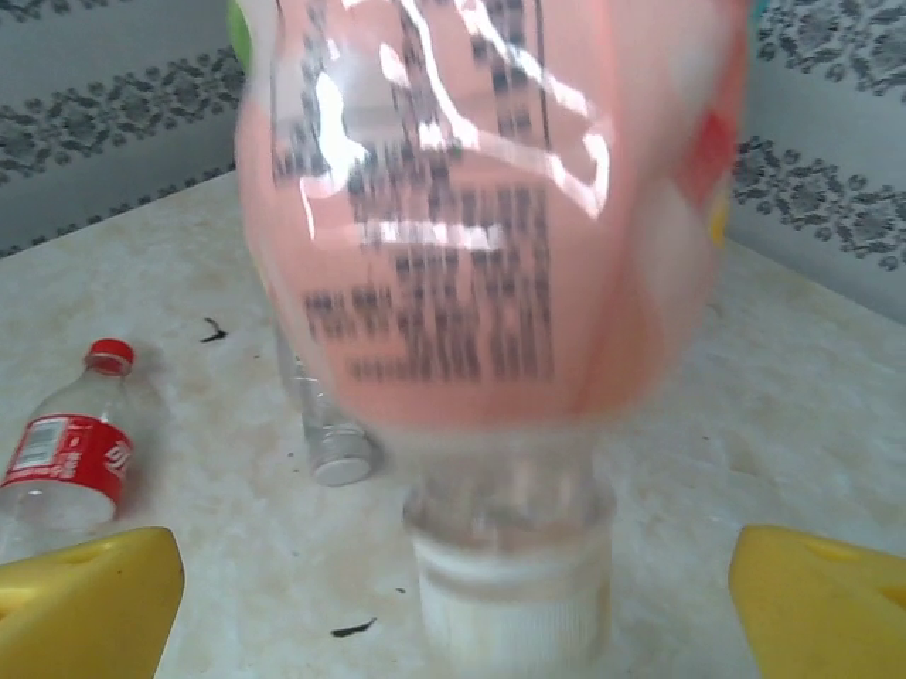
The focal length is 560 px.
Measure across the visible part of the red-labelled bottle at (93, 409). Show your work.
Physical size ≈ 13.6 cm
Opposite edges: (45, 530), (121, 339)
Size in pixels = √((121 − 45)² + (530 − 339)²) = 206 px
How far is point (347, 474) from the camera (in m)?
0.38
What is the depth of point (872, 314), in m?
0.52
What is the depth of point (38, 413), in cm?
34.5
